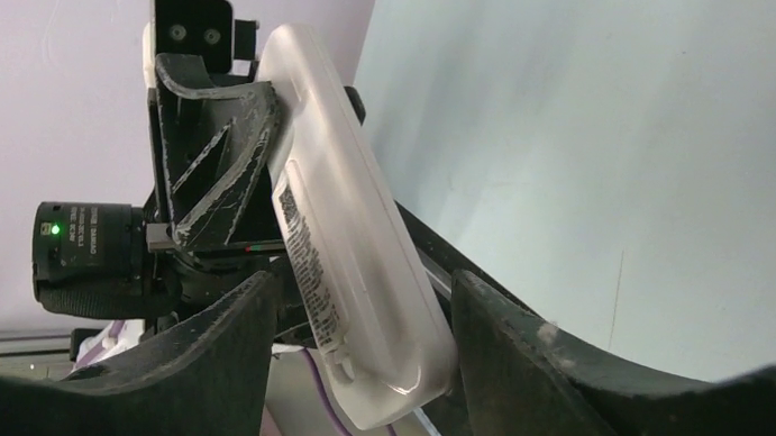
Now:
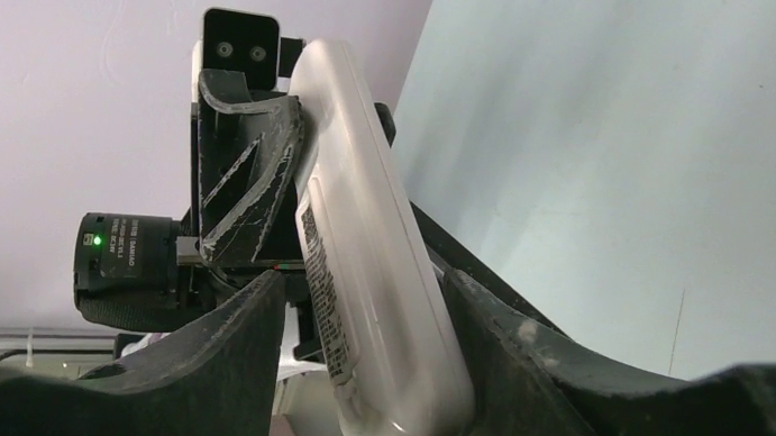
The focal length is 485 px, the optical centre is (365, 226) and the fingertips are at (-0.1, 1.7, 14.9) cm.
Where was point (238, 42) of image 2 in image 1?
[191, 24]
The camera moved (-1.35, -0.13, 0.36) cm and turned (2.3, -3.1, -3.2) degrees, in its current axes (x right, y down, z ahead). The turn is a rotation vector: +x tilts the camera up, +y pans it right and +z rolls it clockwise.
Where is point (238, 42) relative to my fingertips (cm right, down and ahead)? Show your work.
Match in image 1: (191, 24)
Lens distortion: too large to triangulate
Depth ~ 26.2 cm
Right of the camera = (x - centre x) * depth / focal length = (238 - 365) * 26.2 / 485 = -6.9 cm
Down from the camera = (y - centre y) * depth / focal length = (42 - 226) * 26.2 / 485 = -9.9 cm
Offset = (right, down, depth) - fingertips = (-6.9, -9.9, 26.2) - (-0.1, 1.7, 14.9) = (-6.8, -11.6, 11.3) cm
If I closed now, would that point be between the fingertips? no
